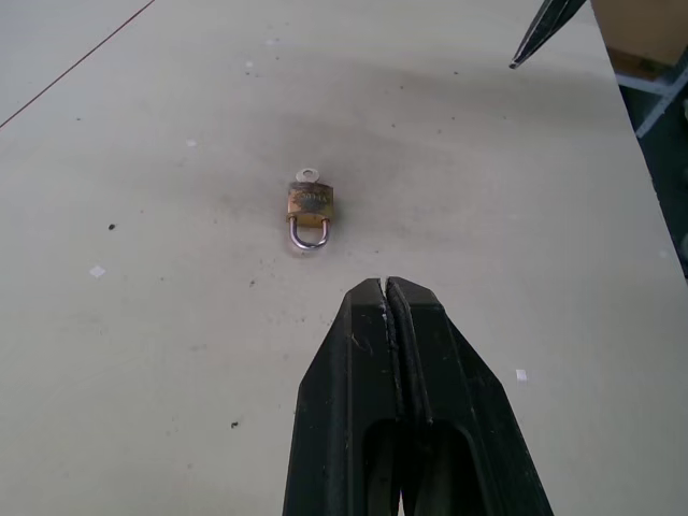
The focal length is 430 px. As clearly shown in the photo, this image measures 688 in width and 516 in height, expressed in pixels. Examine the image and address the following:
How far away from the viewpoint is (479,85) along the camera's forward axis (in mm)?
315

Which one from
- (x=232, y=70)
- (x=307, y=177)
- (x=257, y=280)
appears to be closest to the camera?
(x=257, y=280)

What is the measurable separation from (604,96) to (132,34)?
362 mm

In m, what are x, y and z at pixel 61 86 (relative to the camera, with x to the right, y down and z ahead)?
(-0.174, -0.107, 0.258)

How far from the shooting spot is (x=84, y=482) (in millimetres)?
136

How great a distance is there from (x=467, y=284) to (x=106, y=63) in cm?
26.8

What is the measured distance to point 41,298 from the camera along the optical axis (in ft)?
0.565

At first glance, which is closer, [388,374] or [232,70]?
[388,374]

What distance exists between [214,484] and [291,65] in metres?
0.268

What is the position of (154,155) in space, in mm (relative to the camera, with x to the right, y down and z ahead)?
(-104, -57, 230)

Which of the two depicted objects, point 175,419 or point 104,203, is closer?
point 175,419

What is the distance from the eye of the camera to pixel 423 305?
76mm

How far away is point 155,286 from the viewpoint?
0.598 feet

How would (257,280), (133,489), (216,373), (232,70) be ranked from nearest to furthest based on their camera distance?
1. (133,489)
2. (216,373)
3. (257,280)
4. (232,70)

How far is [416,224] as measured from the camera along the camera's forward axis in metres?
0.224

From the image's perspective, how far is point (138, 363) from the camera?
0.161 meters

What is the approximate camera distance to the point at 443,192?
0.241 metres

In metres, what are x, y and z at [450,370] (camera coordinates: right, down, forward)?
(0.017, 0.017, 0.065)

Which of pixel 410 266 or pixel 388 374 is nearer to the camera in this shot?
pixel 388 374

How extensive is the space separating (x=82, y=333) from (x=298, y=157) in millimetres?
141

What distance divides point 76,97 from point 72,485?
22.1 cm

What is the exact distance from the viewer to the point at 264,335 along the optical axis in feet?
0.574

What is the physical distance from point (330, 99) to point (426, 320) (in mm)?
240
